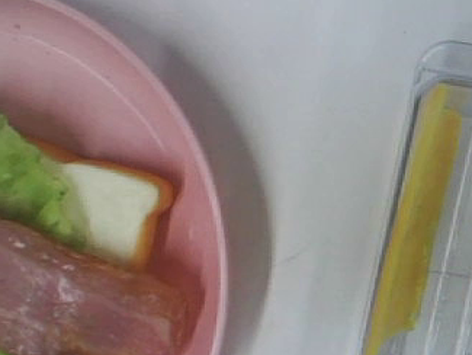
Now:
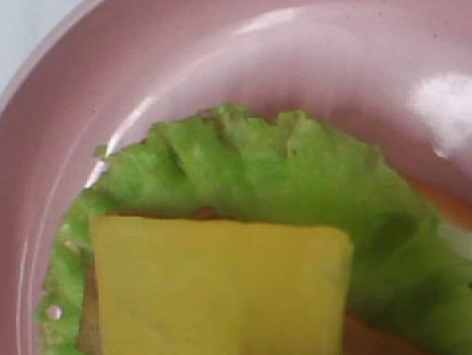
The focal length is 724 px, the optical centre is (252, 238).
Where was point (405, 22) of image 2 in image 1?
[26, 44]
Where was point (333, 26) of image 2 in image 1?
out of view
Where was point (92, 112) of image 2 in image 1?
out of view
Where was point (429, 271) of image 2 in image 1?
[37, 186]
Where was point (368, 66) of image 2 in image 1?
[8, 70]
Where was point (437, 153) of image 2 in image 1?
[54, 123]
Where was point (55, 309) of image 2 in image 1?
out of view
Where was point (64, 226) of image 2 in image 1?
out of view
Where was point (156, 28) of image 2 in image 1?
out of view
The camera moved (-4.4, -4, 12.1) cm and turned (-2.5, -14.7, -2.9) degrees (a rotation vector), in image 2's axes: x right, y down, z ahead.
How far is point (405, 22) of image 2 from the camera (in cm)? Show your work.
Match in image 1: (26, 44)
Lens distortion: small
With the camera's turn undone = (26, 44) rotated by (2.5, 14.7, 2.9) degrees = (227, 13)
Parallax in x = 227 − 405 = -178 px
Pixels from centre = 227 − 252 = -25 px
Depth = (focal length × move right − pixels from centre × move ahead) ÷ parallax = (724 × (-4.4) − (-25) × 12.1) ÷ (-178) = (-3185.6 − (-302.5)) ÷ (-178) = -2883.1 ÷ (-178) = 16.2 cm
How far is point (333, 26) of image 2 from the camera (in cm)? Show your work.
Match in image 1: out of view, so can't triangulate
Estimated depth ≈ 17.6 cm
